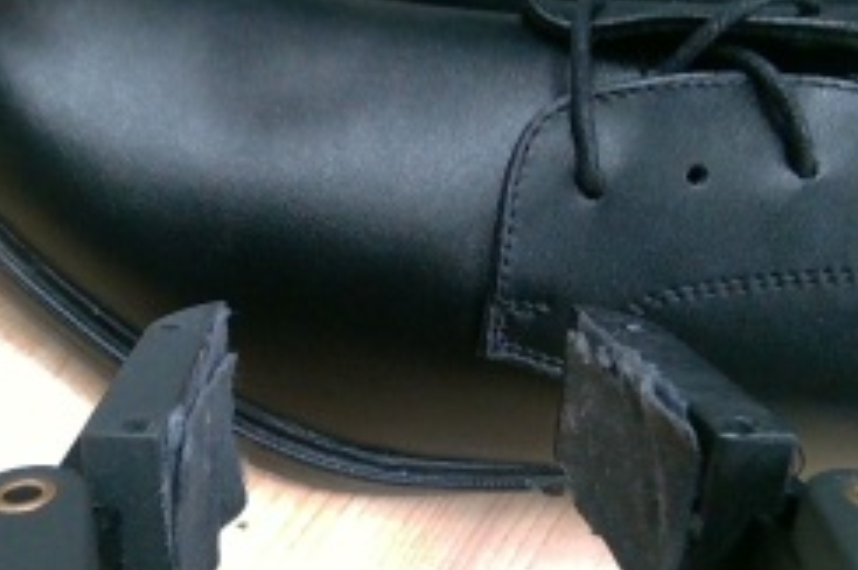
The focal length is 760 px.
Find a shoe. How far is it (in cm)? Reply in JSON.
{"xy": [183, 134], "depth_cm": 14.7}
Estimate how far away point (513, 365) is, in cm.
15.5
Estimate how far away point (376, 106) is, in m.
0.145
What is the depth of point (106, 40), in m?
0.149
